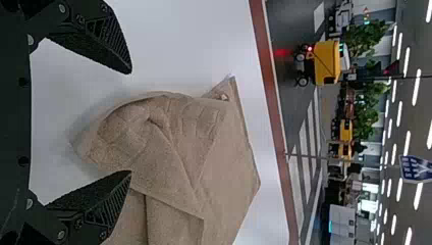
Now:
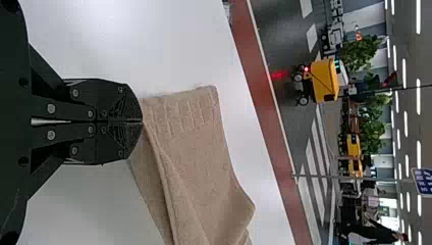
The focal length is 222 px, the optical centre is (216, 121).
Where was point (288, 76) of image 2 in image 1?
[291, 55]
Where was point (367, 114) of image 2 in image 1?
[363, 102]
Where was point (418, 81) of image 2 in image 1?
[419, 71]
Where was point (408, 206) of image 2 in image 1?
[388, 192]
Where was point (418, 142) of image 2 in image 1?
[408, 132]
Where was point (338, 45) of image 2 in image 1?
[344, 28]
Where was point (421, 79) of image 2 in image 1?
[422, 69]
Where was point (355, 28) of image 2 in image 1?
[364, 11]
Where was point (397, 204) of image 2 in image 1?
[379, 190]
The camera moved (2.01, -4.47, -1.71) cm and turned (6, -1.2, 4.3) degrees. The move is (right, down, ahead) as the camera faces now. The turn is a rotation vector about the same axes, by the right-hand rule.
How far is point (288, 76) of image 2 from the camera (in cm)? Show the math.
Match in image 1: (291, 55)
Lens distortion: small
Without the rotation = (291, 55) rotated by (-6, 1.2, -4.3) degrees = (290, 74)
Shift in x = 290 - 288 = 2 px, too small to triangulate
Estimated depth: about 403.1 cm
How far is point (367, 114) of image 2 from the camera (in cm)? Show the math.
Match in image 1: (363, 102)
Lens distortion: small
Without the rotation = (363, 102) rotated by (-6, 1.2, -4.3) degrees = (368, 114)
Shift in x = 368 - 367 = 1 px, too small to triangulate
Estimated depth: about 847.6 cm
